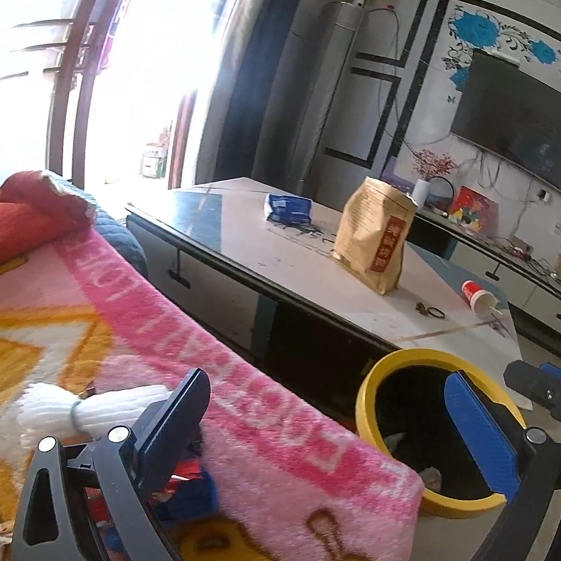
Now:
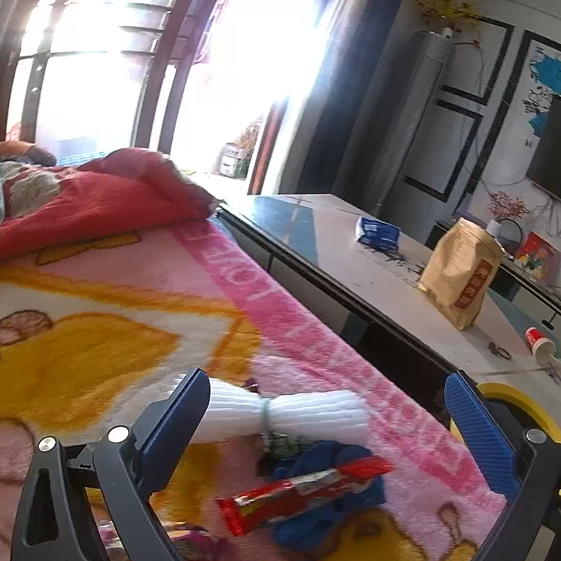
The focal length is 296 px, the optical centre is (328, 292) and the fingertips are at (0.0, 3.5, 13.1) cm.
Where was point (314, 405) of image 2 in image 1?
[111, 404]
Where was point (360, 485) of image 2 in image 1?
[165, 493]
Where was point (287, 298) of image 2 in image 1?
[148, 292]
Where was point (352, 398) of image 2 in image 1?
[158, 393]
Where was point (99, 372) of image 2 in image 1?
out of view
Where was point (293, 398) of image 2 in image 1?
[100, 398]
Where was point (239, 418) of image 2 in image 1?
[55, 419]
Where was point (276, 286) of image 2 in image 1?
[138, 281]
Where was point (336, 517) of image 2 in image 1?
[168, 526]
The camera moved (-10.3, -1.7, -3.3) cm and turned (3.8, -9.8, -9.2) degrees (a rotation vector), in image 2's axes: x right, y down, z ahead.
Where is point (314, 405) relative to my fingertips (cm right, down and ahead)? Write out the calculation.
Match in image 1: (111, 404)
Lens distortion: too large to triangulate
Estimated depth ~ 18.1 cm
Right of the camera ~ -0.9 cm
Down from the camera ~ 7.3 cm
From the fingertips = (right, down, depth) - fingertips = (-0.9, 7.3, 18.1) - (0.0, 3.5, 13.1) = (-0.9, 3.8, 5.0) cm
Between the fingers? no
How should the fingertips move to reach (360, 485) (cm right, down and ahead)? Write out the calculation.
Match in image 1: (165, 493)
Lens distortion: too large to triangulate
Estimated depth ~ 14.8 cm
Right of the camera ~ 1.9 cm
Down from the camera ~ 11.5 cm
From the fingertips = (right, down, depth) - fingertips = (1.9, 11.5, 14.8) - (0.0, 3.5, 13.1) = (1.9, 8.0, 1.7) cm
Between the fingers? no
